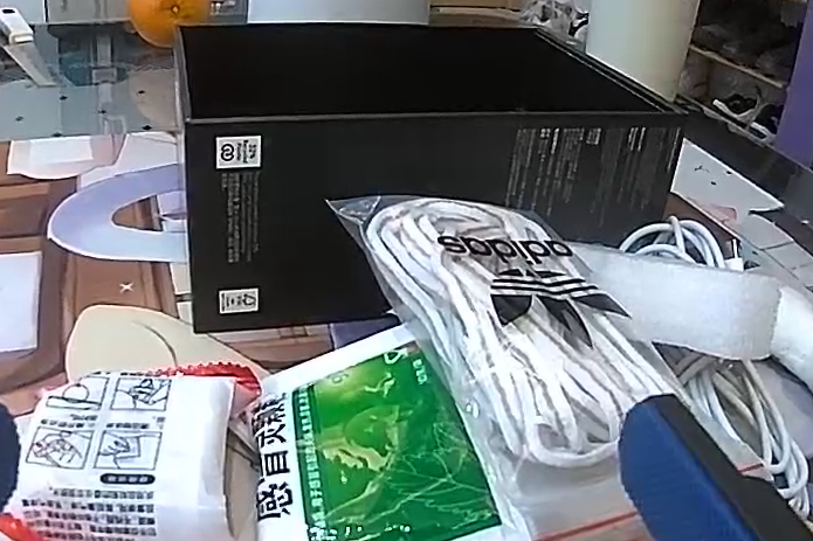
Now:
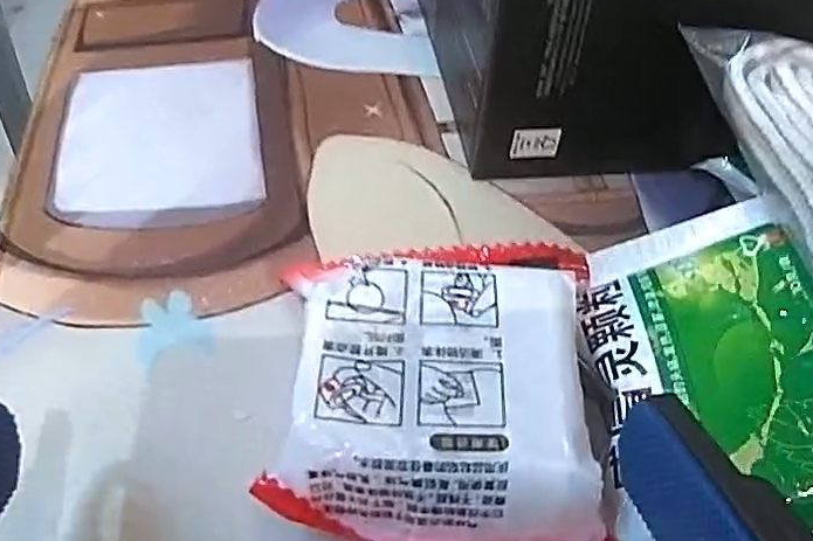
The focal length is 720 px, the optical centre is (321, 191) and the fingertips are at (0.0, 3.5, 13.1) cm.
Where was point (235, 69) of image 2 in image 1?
[28, 258]
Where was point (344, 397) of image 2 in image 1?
[47, 451]
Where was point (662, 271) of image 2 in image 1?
[319, 381]
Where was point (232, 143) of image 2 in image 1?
[17, 310]
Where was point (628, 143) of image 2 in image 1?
[327, 299]
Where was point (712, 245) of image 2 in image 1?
[364, 361]
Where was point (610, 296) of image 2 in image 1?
[275, 399]
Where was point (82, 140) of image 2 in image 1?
out of view
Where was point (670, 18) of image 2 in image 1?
[327, 192]
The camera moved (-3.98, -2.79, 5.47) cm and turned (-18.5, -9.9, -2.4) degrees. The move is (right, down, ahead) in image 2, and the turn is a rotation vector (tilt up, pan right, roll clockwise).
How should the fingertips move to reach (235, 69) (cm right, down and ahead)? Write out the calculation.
In image 1: (28, 258)
Lens distortion: too large to triangulate
Depth by eye ≈ 21.8 cm
Right of the camera = (x − centre x) × depth ÷ focal length = (235 − 321) × 21.8 ÷ 720 = -2.6 cm
Down from the camera = (y − centre y) × depth ÷ focal length = (69 − 191) × 21.8 ÷ 720 = -3.7 cm
From the fingertips = (right, down, depth) − fingertips = (-2.6, -3.7, 21.8) − (0.0, 3.5, 13.1) = (-2.6, -7.2, 8.7) cm
Would the fingertips close on that exact spot? no
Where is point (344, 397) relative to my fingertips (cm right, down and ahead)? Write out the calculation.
In image 1: (47, 451)
Lens distortion: too large to triangulate
Depth by eye ≈ 11.4 cm
Right of the camera = (x − centre x) × depth ÷ focal length = (344 − 321) × 11.4 ÷ 720 = 0.4 cm
Down from the camera = (y − centre y) × depth ÷ focal length = (397 − 191) × 11.4 ÷ 720 = 3.3 cm
From the fingertips = (right, down, depth) − fingertips = (0.4, 3.3, 11.4) − (0.0, 3.5, 13.1) = (0.4, -0.2, -1.7) cm
Would the fingertips close on that exact spot? yes
